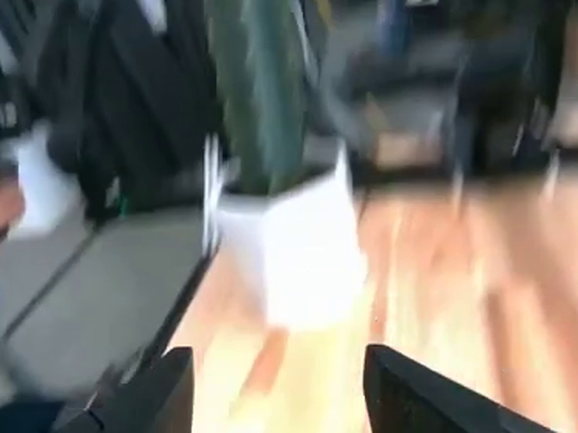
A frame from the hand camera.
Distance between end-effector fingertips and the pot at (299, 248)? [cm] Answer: 35.1 centimetres
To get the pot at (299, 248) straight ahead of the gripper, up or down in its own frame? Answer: down
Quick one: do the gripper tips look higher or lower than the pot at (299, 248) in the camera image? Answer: lower
